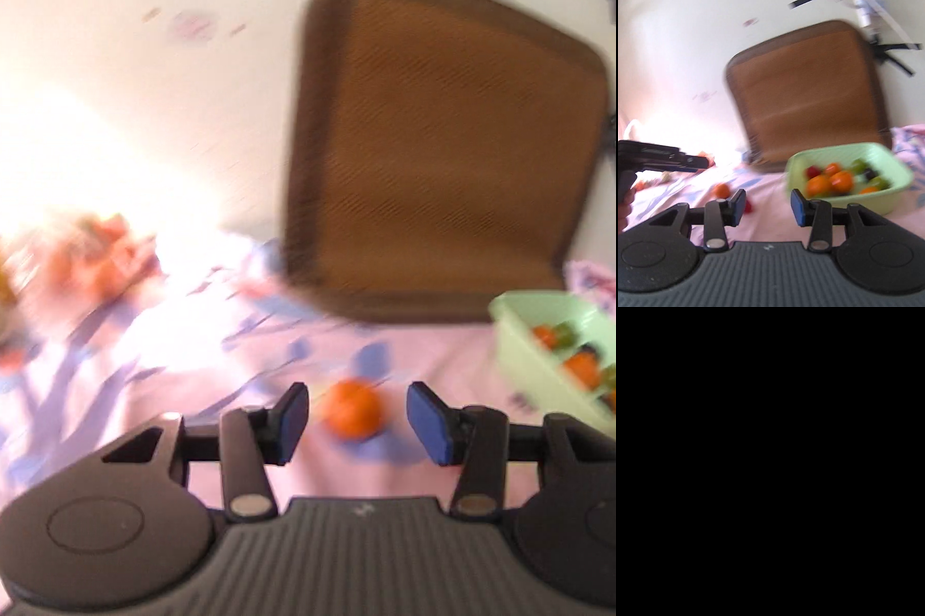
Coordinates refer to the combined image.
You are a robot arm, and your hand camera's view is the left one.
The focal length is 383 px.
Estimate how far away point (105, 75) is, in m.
0.219
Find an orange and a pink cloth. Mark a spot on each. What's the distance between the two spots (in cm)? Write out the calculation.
Orange: at (354, 407), depth ≈ 20.9 cm
Pink cloth: at (160, 360), depth ≈ 22.3 cm
Difference across the image ≈ 12.9 cm
Depth difference = 22.3 - 20.9 = 1.4 cm
Straight-line distance = √(difference across the image² + depth difference²) = √(12.9² + 1.4²) = 13.0 cm
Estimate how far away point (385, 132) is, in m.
0.320
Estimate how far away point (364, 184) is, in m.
0.345
